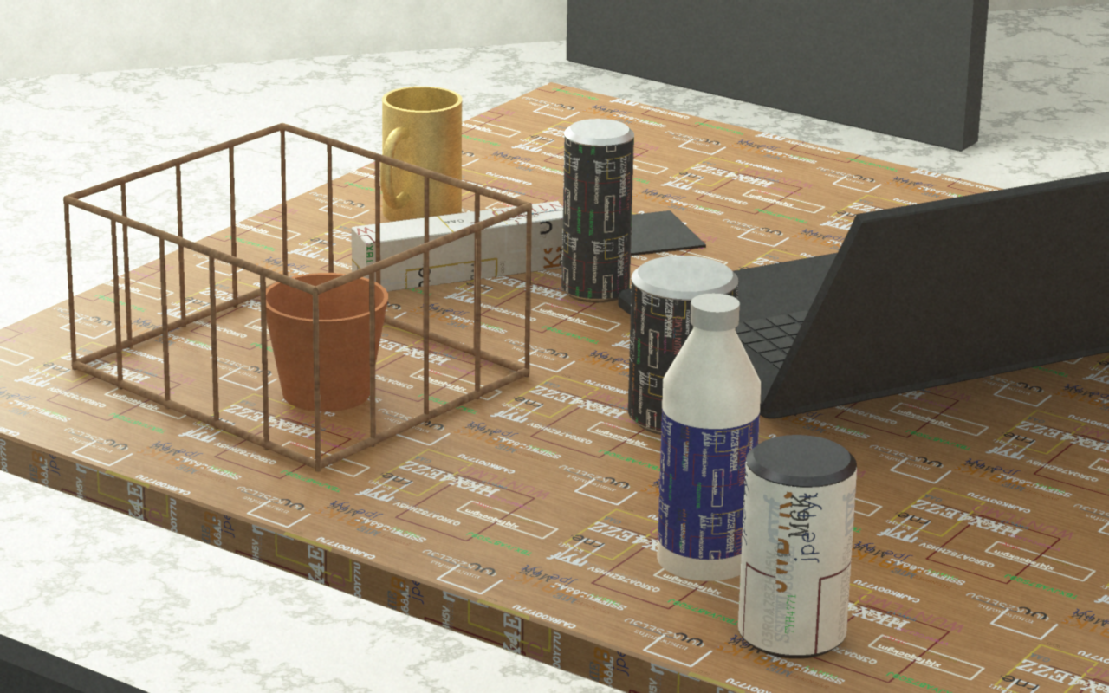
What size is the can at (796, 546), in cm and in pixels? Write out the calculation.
Actual size ≈ 13.4 cm
Edges: (792, 658), (802, 435)
Size in the image = √((802 − 792)² + (658 − 435)²) = 223 px
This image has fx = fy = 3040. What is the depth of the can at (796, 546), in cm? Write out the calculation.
Depth = focal length × actual size / size in the image = 3040 × 13.4 / 223 = 182.7 cm
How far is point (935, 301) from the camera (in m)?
2.102
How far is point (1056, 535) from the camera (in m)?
1.988
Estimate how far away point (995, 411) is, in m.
2.166
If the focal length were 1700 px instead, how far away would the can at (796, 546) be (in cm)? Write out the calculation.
Depth = focal length × actual size / size in the image = 1700 × 13.4 / 223 = 102.2 cm
